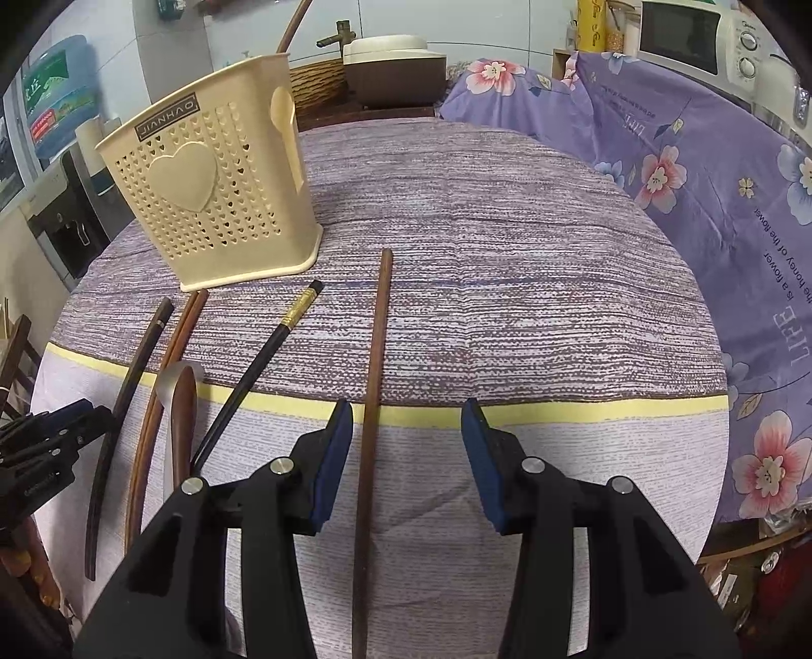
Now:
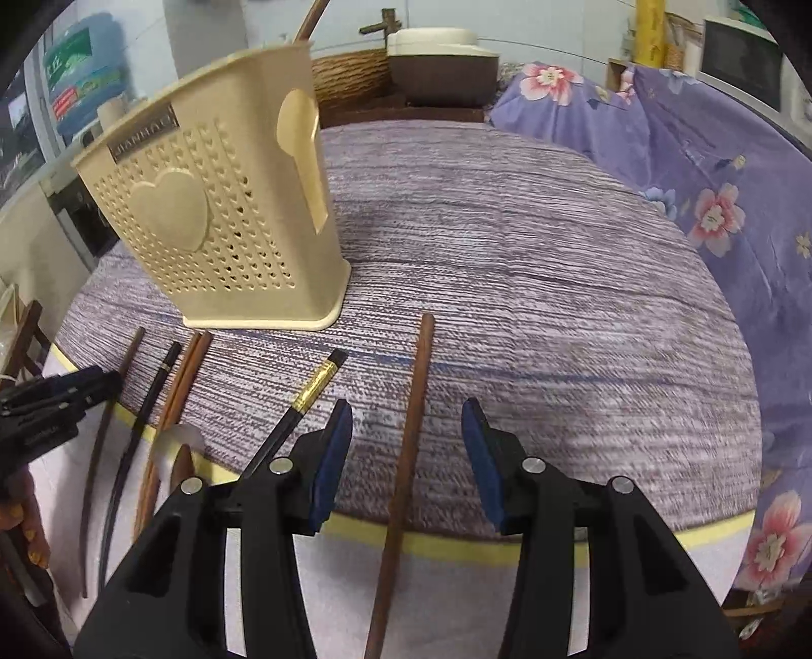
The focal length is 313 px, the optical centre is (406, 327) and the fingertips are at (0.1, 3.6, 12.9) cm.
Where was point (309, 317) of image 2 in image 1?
[291, 263]
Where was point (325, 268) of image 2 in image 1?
[303, 220]
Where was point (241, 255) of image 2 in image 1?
[238, 210]
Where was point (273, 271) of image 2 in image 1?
[264, 221]
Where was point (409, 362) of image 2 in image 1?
[374, 283]
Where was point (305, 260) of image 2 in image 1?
[289, 209]
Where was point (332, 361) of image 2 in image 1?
[312, 288]
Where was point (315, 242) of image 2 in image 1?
[296, 200]
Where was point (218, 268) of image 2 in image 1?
[218, 225]
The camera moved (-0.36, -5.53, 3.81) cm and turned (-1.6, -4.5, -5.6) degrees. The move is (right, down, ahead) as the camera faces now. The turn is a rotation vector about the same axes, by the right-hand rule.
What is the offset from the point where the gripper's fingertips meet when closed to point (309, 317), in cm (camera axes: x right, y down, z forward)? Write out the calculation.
Match in image 1: (291, 263)
Lens distortion: too large to triangulate
Depth ≈ 18.2 cm
Right of the camera ≈ -5.8 cm
Down from the camera ≈ -0.6 cm
From the fingertips = (right, down, depth) - fingertips = (-5.8, -0.6, 18.2) - (0.1, 3.6, 12.9) = (-5.9, -4.2, 5.3) cm
Between the fingers? no
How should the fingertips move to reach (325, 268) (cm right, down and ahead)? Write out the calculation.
Match in image 1: (303, 220)
Lens distortion: too large to triangulate
Depth ≈ 17.1 cm
Right of the camera ≈ -4.6 cm
Down from the camera ≈ -3.3 cm
From the fingertips = (right, down, depth) - fingertips = (-4.6, -3.3, 17.1) - (0.1, 3.6, 12.9) = (-4.7, -6.9, 4.2) cm
Between the fingers? no
